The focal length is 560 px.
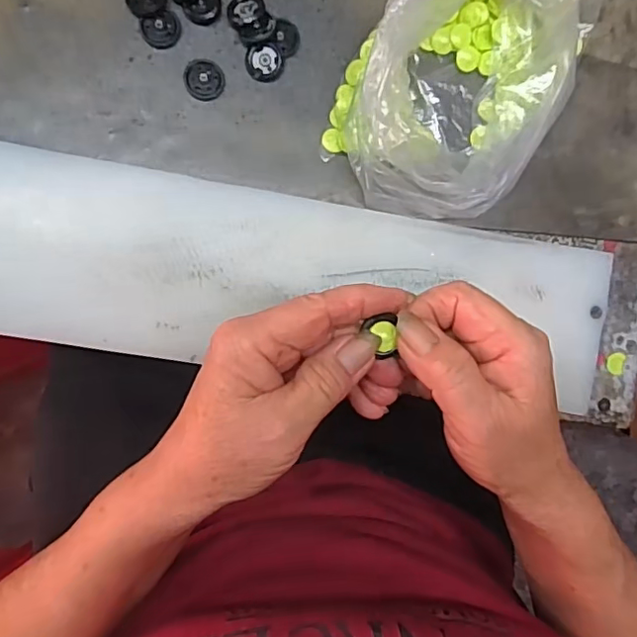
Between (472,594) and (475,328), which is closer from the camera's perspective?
(475,328)

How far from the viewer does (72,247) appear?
0.913ft

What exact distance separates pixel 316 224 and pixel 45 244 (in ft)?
0.45

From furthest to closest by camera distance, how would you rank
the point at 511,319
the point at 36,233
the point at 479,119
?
the point at 479,119, the point at 36,233, the point at 511,319

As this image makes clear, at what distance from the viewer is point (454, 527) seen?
1.188 feet

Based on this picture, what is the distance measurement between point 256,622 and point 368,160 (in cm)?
22.1

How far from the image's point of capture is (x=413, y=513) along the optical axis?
0.35 meters

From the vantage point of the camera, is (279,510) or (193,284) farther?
(279,510)

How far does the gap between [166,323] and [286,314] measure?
8.8 centimetres

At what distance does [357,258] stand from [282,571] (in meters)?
0.17

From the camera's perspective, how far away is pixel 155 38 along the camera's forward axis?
286mm

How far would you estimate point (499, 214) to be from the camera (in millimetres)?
311

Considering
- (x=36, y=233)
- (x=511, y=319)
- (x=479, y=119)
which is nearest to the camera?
(x=511, y=319)

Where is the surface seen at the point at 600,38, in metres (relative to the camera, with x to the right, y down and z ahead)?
(0.163, -0.161, 0.320)

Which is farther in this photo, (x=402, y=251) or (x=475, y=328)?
(x=402, y=251)

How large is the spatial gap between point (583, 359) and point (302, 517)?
18.2cm

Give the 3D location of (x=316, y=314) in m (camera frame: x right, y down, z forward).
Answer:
(-0.001, -0.002, 0.224)

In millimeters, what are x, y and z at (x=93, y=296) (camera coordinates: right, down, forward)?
(-113, -11, 278)

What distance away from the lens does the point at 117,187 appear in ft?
0.93

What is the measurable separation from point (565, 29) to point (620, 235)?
11.7cm

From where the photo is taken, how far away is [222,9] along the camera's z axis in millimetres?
290

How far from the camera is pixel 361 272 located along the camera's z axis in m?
0.30

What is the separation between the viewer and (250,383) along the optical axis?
0.22m
